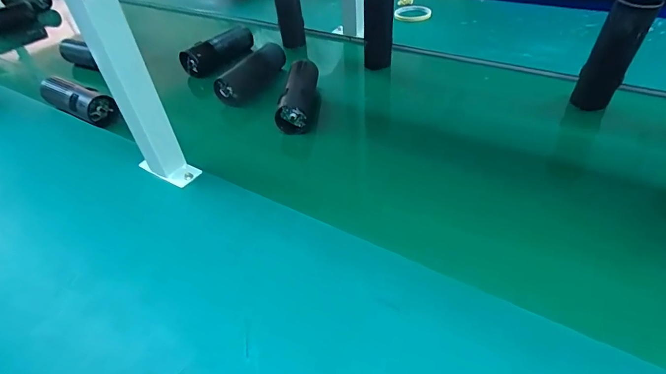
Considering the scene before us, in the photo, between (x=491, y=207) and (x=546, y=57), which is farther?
(x=491, y=207)

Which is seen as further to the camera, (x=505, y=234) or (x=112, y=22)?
(x=505, y=234)

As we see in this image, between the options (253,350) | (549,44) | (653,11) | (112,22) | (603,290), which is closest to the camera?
(253,350)

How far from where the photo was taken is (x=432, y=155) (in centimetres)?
86.7

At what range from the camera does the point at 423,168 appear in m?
0.885

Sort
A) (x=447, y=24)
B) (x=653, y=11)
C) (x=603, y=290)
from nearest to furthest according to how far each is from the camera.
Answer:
(x=653, y=11), (x=603, y=290), (x=447, y=24)

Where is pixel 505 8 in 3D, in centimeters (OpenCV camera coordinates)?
(41.5, -43.1, 93.2)

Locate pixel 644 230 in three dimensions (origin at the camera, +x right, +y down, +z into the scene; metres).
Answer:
(0.517, 0.072, 0.642)

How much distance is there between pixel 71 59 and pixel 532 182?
3.415 ft

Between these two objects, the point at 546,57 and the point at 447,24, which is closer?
the point at 546,57

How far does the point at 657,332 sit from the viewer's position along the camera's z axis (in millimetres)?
621

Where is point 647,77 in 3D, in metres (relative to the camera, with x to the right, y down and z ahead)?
(0.561, -0.196, 0.690)

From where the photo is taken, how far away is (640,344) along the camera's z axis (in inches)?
25.24

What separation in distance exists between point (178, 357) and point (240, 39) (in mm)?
689

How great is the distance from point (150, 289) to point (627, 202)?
0.736 m

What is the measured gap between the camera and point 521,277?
811mm

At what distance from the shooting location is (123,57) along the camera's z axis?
17.29 inches

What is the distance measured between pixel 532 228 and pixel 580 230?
0.086m

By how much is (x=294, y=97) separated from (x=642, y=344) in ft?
2.302

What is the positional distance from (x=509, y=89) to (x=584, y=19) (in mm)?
298

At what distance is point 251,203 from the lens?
50.1 centimetres

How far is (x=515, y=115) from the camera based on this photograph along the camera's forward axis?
2.413ft

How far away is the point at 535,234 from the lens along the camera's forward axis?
785 millimetres
